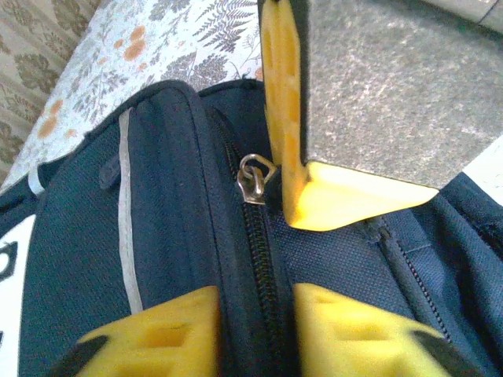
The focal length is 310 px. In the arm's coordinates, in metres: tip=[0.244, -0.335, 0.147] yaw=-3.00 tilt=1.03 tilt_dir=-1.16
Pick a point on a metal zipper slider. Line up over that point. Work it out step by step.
Metal zipper slider: pixel (252, 182)
Where the gripper would land: (260, 300)
Error right in the picture ≈ 0.005 m (measured parallel to the ground, though from here the point appears left of the landing spot)
Error up in the picture ≈ 0.033 m
Picture right, in the arm's axes = (cos(yaw), sin(yaw)) = (cos(-3.00), sin(-3.00)) = (-0.990, -0.141)
Picture up, in the arm's axes = (-sin(yaw), cos(yaw)) = (0.141, -0.990)
Move = error right × picture right + error up × picture up = 0.005 × (-0.990, -0.141) + 0.033 × (0.141, -0.990) = (0.000, -0.033) m
Target = tip + move = (0.244, -0.335) + (0.000, -0.033) = (0.244, -0.368) m
Length of the move = √(0.000² + (-0.033)²) = 0.033 m
Lined up to begin with (within 0.02 m)? 0.033 ≥ 0.02, so no
